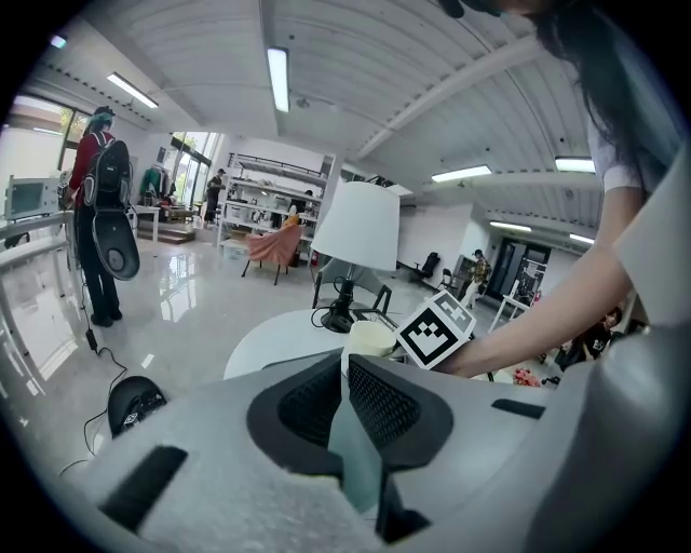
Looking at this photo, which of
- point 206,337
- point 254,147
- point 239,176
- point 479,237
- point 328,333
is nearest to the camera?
point 328,333

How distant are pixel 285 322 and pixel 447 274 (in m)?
4.791

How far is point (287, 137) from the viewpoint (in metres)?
2.808

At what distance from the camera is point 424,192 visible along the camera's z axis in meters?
4.171

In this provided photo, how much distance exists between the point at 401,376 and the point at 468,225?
525.1 cm

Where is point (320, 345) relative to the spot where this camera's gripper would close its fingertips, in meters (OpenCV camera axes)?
(-0.063, 0.096, 0.223)

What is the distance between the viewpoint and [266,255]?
2013 mm

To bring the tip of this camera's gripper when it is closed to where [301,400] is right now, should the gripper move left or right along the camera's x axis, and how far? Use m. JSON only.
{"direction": "left", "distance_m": 0.029}

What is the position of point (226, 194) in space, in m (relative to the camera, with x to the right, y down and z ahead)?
(-2.294, -1.552, 2.533)

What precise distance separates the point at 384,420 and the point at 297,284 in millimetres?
2427

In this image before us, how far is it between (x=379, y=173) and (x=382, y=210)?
406.8cm

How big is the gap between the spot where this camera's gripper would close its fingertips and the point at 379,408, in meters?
0.043

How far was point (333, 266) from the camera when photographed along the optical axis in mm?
1151

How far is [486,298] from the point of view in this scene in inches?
170.04

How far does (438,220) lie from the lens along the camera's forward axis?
450.4cm

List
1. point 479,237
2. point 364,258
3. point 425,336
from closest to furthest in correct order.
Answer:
point 425,336 < point 364,258 < point 479,237

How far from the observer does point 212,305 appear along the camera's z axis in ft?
4.378

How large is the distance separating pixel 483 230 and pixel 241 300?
240.96 inches

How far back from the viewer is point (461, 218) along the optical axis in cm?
396.3

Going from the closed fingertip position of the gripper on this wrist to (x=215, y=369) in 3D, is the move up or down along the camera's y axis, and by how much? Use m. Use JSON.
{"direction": "down", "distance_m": 0.547}

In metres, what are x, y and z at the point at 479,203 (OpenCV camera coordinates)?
(3.689, -1.988, 3.531)

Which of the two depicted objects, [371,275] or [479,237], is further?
[479,237]

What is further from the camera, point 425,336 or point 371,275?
point 371,275

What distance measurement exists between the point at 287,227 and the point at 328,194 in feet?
5.901

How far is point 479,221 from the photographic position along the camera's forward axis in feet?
12.872

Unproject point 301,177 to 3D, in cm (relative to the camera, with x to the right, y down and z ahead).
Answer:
(-91.2, -203.6, 303.0)

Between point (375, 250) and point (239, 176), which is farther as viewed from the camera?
point (239, 176)
